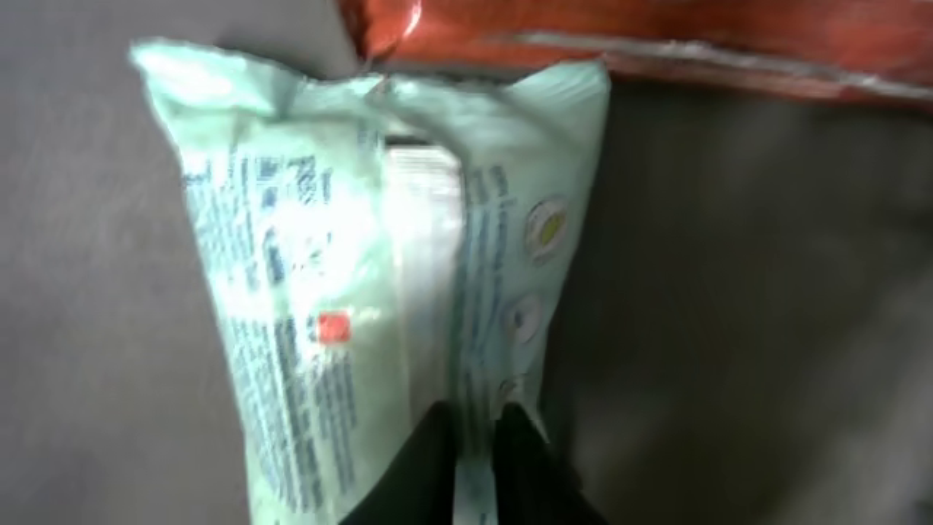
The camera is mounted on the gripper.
Horizontally, the basket seen at (758,293) is offset from the gripper to the right.
The fingertips would draw even with the basket seen at (758,293) after a forward move of 5.0 centimeters.
To bring the jaws onto the pale green packet seen at (337,248) vertically in the wrist view, the gripper should travel 4.2 centimeters up.
In the gripper's forward direction, the gap from the tips to the red packet seen at (656,37) measures 3.2 centimeters.
